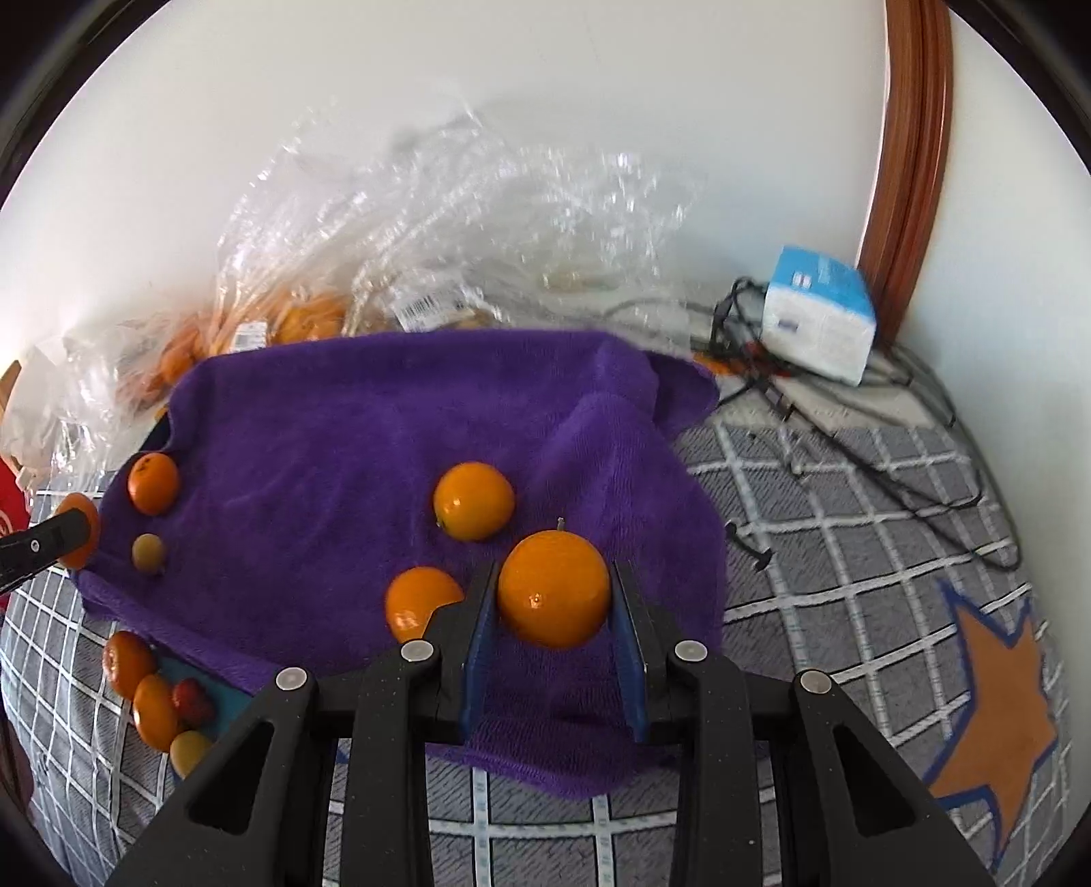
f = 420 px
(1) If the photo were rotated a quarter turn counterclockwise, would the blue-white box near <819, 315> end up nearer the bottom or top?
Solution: top
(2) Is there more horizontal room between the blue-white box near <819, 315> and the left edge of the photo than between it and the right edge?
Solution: yes
